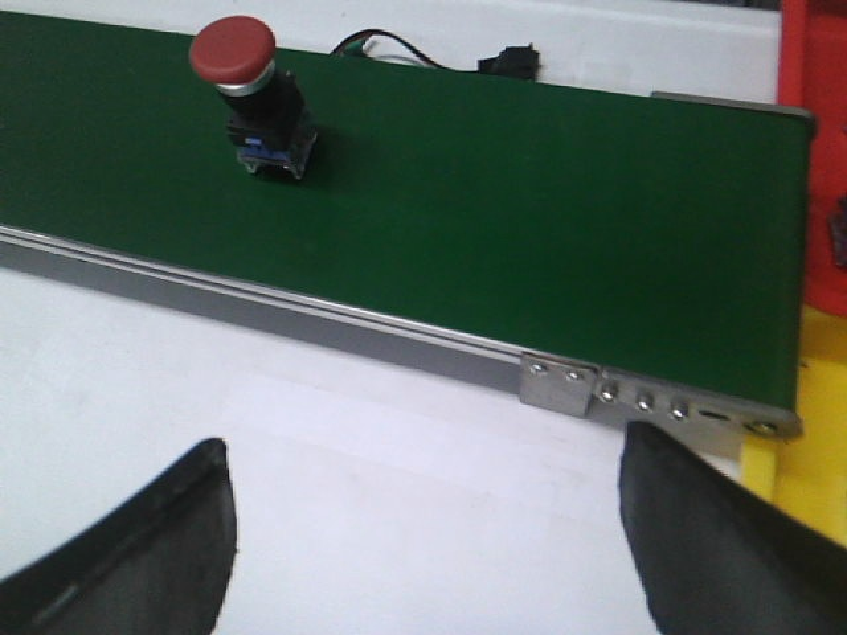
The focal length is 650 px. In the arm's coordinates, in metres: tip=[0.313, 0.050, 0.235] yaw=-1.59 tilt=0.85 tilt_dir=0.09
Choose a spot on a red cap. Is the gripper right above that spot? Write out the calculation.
Red cap: at (233, 49)
Where the gripper would land: (495, 585)
Gap right in the picture ≈ -0.089 m
Gap up in the picture ≈ 0.195 m
Picture right, in the arm's axes = (cos(yaw), sin(yaw)) = (cos(-1.59), sin(-1.59)) = (-0.019, -1.000)
Picture up, in the arm's axes = (-sin(yaw), cos(yaw)) = (1.000, -0.019)
Move = gap right · picture right + gap up · picture up = -0.089 · (-0.019, -1.000) + 0.195 · (1.000, -0.019) = (0.197, 0.085) m
Goal = tip + move = (0.313, 0.050) + (0.197, 0.085) = (0.510, 0.135) m
Distance to move = √(0.197² + 0.085²) = 0.215 m
Lined up (within 0.02 m)? 0.215 ≥ 0.02, so no
